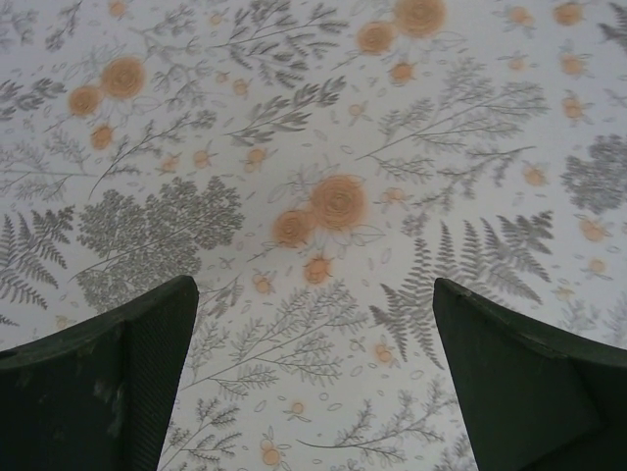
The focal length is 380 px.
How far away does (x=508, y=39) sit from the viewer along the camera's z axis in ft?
1.01

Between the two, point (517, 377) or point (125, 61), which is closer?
point (517, 377)

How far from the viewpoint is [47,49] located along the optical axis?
347 mm

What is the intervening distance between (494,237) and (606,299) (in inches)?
3.63

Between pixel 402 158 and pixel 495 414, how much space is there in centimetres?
23.6

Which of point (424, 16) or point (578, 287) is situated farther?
point (424, 16)

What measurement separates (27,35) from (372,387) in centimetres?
43.4

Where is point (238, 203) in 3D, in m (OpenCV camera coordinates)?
(-0.059, -0.027, 0.317)

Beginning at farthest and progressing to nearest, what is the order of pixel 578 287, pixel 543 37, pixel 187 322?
pixel 543 37 > pixel 578 287 > pixel 187 322

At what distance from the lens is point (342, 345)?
11.73 inches

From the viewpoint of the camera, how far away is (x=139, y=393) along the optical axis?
0.330ft

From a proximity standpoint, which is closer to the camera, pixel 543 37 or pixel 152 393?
pixel 152 393

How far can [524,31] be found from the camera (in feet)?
1.01

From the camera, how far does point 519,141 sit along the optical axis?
30.0cm

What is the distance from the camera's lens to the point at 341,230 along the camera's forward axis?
30.6 cm

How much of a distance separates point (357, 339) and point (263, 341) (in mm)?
74

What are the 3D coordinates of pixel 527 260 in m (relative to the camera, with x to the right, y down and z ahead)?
(0.166, 0.018, 0.291)

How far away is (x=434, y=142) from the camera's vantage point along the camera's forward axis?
1.003ft

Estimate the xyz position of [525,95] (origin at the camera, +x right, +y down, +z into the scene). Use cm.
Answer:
(17.2, -11.2, 30.2)

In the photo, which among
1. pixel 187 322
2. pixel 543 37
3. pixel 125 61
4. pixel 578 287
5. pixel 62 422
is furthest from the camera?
pixel 125 61

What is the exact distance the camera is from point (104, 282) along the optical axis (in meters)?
0.32

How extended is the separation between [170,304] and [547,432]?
0.342 ft

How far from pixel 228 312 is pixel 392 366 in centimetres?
13.5
